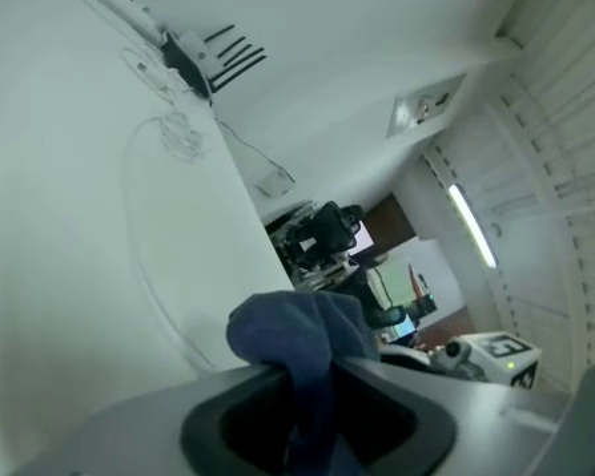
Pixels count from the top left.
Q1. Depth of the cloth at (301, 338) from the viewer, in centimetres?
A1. Its depth is about 9.6 cm.

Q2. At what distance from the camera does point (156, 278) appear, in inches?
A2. Point (156, 278) sits about 6.0 in away.

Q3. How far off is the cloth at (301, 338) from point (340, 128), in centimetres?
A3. Around 121.8 cm.

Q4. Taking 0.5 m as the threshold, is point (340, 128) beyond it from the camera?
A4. Yes

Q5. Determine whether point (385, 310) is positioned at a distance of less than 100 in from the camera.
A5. Yes

